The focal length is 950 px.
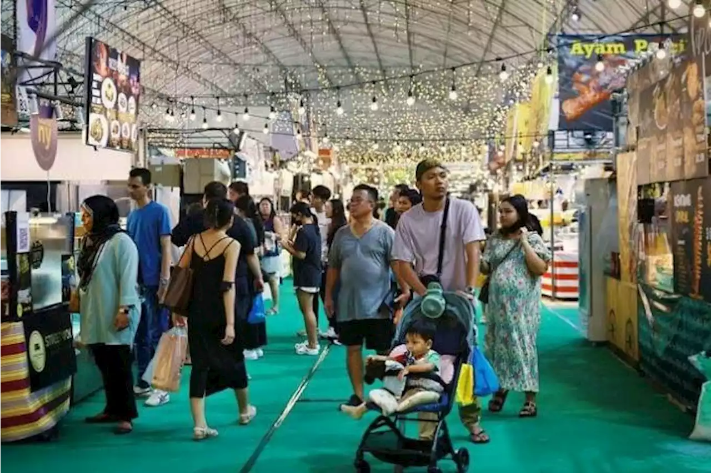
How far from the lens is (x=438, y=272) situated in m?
5.04

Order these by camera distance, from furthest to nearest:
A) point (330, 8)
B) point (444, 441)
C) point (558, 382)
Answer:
point (330, 8), point (558, 382), point (444, 441)

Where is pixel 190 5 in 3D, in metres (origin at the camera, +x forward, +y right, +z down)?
(27.45, -4.78, -6.69)

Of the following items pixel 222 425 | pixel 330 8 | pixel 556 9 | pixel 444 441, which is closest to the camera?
pixel 444 441

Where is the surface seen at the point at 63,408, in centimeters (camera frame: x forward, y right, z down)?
(563, -174, 102)

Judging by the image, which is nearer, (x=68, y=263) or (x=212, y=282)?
(x=212, y=282)

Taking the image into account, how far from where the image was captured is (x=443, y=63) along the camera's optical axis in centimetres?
3788

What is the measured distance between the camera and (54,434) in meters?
5.43

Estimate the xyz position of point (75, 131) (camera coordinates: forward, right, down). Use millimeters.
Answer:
(14188, -4180, -1573)

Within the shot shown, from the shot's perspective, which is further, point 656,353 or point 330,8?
point 330,8

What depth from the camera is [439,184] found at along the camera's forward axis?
497cm

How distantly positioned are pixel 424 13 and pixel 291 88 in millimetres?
9058

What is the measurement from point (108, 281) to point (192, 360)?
2.30 feet

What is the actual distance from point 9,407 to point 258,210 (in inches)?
216

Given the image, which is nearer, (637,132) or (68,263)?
(68,263)

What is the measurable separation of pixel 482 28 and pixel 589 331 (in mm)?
21908

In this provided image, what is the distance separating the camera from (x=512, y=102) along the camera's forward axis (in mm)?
25188

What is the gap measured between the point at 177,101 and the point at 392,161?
26033 mm

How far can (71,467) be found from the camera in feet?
15.9

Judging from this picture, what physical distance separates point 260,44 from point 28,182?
21.1 metres

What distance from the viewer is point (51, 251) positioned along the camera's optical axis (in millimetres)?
6043

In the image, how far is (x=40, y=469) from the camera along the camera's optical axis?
189 inches

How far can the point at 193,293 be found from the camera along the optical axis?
5254 mm
